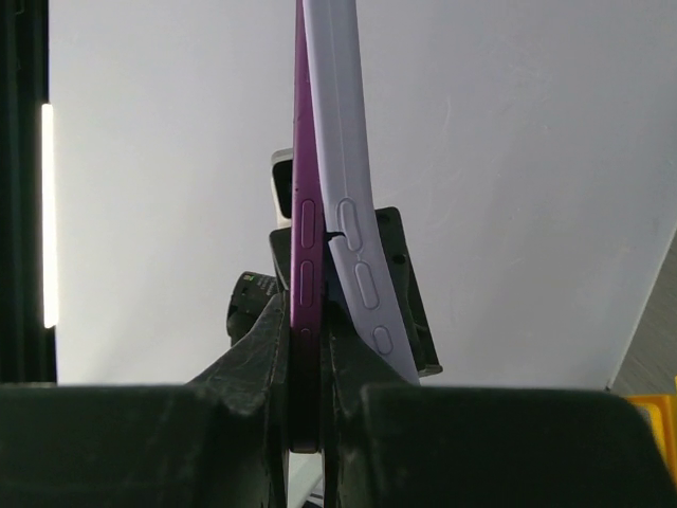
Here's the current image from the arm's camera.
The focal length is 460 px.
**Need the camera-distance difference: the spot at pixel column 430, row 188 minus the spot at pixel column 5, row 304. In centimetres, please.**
-158.6

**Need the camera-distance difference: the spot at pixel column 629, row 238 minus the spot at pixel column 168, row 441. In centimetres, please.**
63.4

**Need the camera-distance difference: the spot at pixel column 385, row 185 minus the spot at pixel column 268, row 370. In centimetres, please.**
60.6

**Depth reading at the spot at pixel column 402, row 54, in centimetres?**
63.4

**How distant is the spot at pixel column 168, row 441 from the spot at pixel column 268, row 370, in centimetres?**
5.4

